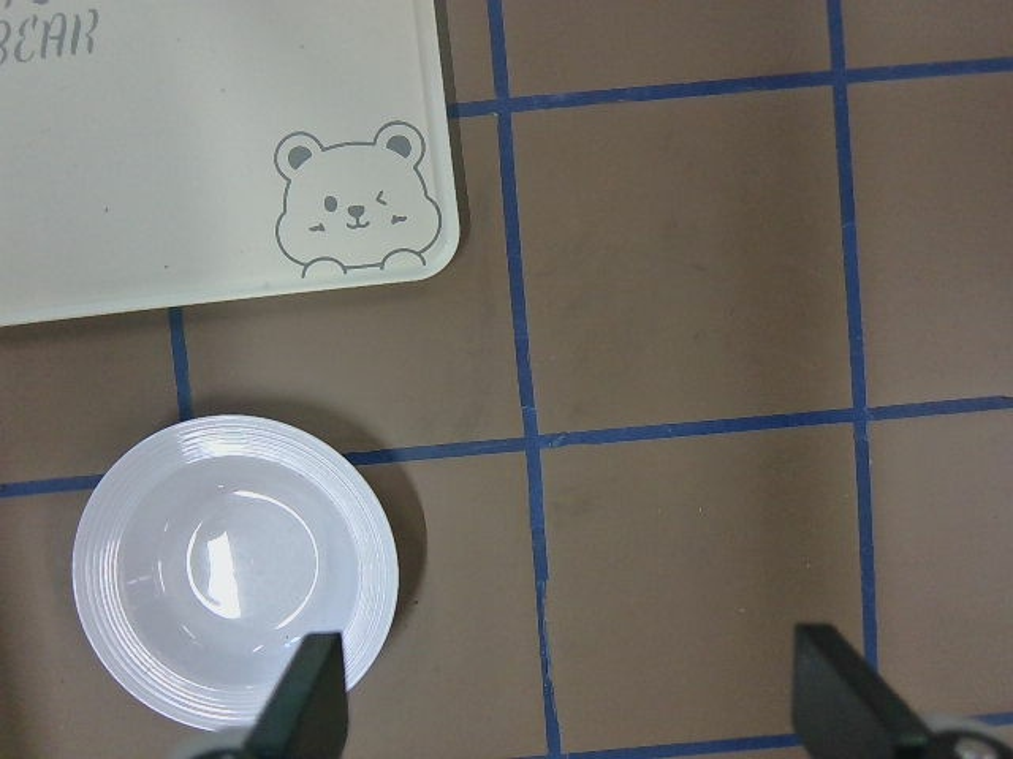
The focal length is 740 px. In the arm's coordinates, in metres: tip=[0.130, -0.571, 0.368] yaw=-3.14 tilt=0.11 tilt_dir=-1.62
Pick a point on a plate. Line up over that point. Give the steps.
Plate: pixel (235, 570)
Where the gripper would land: (526, 459)
Gap right in the image ≈ -0.211 m
Gap up in the image ≈ -0.076 m
Image right, in the arm's axes = (cos(yaw), sin(yaw)) = (cos(-3.14), sin(-3.14)) = (-1.000, -0.002)
Image up, in the arm's axes = (-sin(yaw), cos(yaw)) = (0.002, -1.000)
Move = gap right · image right + gap up · image up = -0.211 · (-1.000, -0.002) + (-0.076) · (0.002, -1.000) = (0.211, 0.076) m
New position = tip + move = (0.130, -0.571) + (0.211, 0.076) = (0.341, -0.495) m
Distance to move = √(0.211² + 0.076²) = 0.224 m
Lined up already (within 0.02 m)? 0.224 ≥ 0.02, so no
